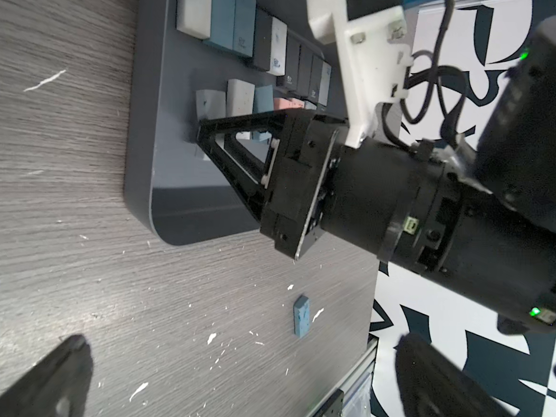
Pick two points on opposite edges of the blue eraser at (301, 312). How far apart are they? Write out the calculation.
Physical size ~ 5.5 cm
Edges: (301, 295), (302, 337)
Size in the image = sqrt((302 - 301)**2 + (337 - 295)**2) = 42 px
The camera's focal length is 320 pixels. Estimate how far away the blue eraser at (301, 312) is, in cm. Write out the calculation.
Depth = focal length * physical size / size in the image = 320 * 5.5 / 42 = 41.9 cm
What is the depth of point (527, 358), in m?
0.592
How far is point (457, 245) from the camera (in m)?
0.128
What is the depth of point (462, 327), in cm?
65.8
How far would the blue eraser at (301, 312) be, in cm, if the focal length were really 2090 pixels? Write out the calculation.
Depth = focal length * physical size / size in the image = 2090 * 5.5 / 42 = 273.7 cm
